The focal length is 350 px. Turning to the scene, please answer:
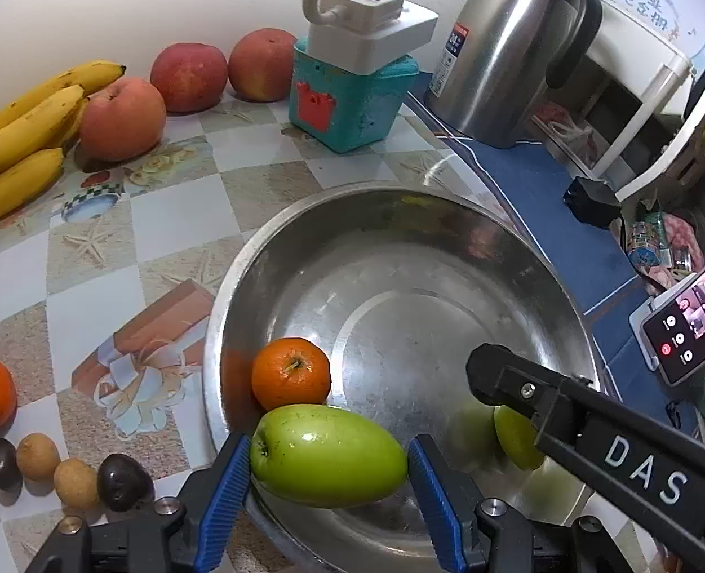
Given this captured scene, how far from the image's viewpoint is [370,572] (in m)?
0.11

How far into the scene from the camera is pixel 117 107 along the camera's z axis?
0.611 ft

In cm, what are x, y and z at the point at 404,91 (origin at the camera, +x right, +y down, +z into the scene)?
(4.5, -16.4, 25.5)

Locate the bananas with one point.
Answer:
(3, 137)

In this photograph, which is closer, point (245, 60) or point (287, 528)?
point (287, 528)

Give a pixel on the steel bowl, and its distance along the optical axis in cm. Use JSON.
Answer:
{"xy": [433, 205], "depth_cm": 22.3}

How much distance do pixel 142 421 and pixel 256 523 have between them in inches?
3.14

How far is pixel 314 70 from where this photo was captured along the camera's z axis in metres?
0.22

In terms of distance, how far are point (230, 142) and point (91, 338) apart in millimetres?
185

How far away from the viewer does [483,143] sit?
0.36 m

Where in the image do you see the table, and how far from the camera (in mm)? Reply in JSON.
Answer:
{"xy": [150, 220], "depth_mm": 198}

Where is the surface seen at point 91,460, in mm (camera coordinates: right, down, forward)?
(-130, 81, 119)

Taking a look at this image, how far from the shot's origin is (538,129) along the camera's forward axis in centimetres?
46.4

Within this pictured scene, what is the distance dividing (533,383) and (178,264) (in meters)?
0.19

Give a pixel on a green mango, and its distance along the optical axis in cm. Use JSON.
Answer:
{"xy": [327, 457], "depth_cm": 9.6}

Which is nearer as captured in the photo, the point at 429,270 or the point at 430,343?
the point at 430,343

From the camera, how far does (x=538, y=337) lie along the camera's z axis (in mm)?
218

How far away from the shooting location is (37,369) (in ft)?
0.43

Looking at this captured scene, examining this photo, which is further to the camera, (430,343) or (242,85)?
(242,85)

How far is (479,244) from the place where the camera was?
9.10 inches

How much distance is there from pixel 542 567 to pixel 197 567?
84 millimetres
